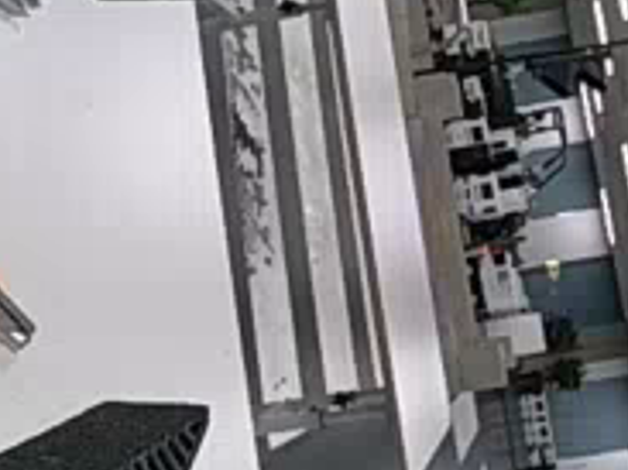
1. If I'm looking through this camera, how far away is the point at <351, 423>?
3.68 m
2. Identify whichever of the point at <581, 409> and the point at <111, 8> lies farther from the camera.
the point at <581, 409>
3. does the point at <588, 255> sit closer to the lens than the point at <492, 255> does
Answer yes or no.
no
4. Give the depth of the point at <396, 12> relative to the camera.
6.97 m
